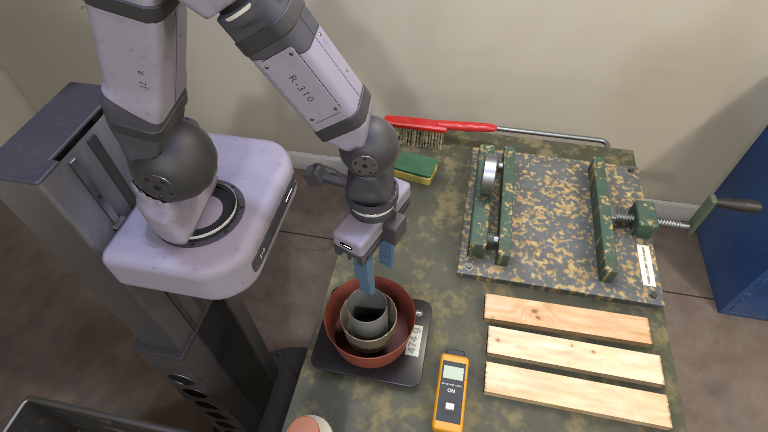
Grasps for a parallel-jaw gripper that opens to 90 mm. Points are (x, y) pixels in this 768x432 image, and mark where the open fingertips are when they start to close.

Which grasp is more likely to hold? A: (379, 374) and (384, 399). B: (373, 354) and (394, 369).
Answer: B

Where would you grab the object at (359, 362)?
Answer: [[373, 352], [377, 376]]

